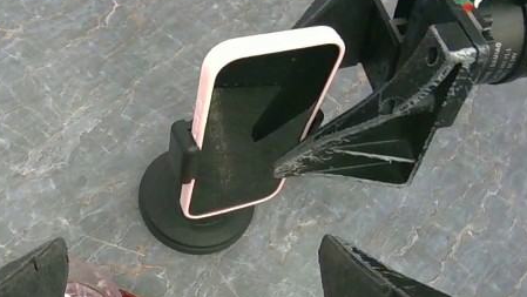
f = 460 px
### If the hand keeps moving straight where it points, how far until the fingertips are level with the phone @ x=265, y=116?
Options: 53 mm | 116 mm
116 mm

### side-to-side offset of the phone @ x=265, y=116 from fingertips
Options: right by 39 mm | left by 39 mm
right by 39 mm

